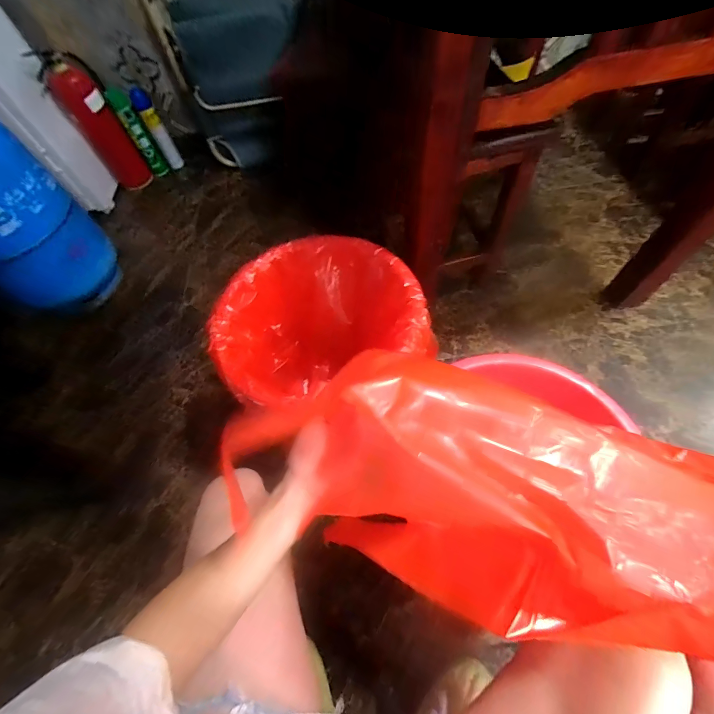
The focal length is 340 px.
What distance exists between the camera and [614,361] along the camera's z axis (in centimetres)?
88.8

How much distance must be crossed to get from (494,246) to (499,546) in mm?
779

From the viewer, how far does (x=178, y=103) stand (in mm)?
1427

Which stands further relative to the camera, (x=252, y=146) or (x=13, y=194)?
(x=252, y=146)

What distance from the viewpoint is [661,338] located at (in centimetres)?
90.8

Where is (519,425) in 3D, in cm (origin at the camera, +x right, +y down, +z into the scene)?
(14.2, 6.0, 29.7)

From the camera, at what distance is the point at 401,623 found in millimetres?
677

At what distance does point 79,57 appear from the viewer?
1.17 meters

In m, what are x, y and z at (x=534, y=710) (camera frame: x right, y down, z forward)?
(0.194, 0.385, 0.372)

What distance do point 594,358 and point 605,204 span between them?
64.1 cm

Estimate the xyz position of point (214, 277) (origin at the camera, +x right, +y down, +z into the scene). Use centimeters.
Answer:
(-48.0, -26.8, 115.1)

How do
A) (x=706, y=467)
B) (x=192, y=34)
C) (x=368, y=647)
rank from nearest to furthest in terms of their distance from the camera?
(x=706, y=467) < (x=368, y=647) < (x=192, y=34)

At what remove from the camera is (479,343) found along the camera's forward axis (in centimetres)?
94.3

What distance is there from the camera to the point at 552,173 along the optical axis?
48.68 inches

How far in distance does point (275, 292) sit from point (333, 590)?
2.042ft

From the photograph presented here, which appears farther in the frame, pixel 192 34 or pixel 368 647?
pixel 192 34

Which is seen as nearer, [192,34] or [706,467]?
[706,467]

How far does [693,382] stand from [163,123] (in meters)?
1.93

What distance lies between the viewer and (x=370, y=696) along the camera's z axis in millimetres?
625

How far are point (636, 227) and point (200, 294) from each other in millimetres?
1461

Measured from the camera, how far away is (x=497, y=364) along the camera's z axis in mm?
544

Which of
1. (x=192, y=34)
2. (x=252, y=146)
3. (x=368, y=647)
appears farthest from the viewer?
(x=252, y=146)

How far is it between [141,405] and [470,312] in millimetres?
976
